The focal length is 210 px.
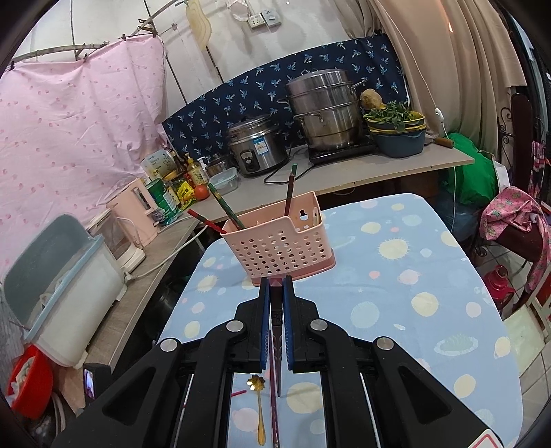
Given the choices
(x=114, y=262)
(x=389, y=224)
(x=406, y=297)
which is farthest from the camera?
(x=114, y=262)

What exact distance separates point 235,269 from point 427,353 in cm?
46.8

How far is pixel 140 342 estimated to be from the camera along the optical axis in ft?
2.022

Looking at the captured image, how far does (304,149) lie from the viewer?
1.113 metres

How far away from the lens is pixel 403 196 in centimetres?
51.8

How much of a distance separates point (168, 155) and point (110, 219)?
667 mm

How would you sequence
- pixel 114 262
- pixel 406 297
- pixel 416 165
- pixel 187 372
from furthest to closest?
1. pixel 416 165
2. pixel 114 262
3. pixel 406 297
4. pixel 187 372

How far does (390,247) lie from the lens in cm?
39.5

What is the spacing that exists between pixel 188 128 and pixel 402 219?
4.130 ft

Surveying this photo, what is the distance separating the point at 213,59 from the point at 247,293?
1.326 meters

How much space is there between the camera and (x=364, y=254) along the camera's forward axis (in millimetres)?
411

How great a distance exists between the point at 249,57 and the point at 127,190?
3.263 feet

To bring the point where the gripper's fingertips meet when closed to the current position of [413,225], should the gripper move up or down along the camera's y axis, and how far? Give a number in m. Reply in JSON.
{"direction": "up", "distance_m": 0.051}

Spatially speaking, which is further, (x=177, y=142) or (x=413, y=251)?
(x=177, y=142)

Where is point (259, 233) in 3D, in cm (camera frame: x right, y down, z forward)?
(-3.0, 0.3, 37.7)

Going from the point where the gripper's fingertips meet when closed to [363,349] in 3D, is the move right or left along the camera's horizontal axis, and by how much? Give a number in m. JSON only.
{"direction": "right", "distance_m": 0.030}

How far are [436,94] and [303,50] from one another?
2.496 feet

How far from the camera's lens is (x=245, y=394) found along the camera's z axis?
260mm

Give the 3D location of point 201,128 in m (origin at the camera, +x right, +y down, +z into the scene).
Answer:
(-0.460, -0.632, 1.138)

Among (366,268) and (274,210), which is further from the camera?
(274,210)

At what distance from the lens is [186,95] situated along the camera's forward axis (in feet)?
3.586

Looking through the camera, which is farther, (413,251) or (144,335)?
(144,335)

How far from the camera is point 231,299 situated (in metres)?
0.453

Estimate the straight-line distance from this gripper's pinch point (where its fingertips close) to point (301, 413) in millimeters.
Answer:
229

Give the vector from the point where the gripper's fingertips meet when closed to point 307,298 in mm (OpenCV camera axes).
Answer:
(56, 87, 251)

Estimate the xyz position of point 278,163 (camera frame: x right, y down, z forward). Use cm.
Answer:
(0.8, -31.6, 96.4)

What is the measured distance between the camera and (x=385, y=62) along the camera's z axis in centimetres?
71.7
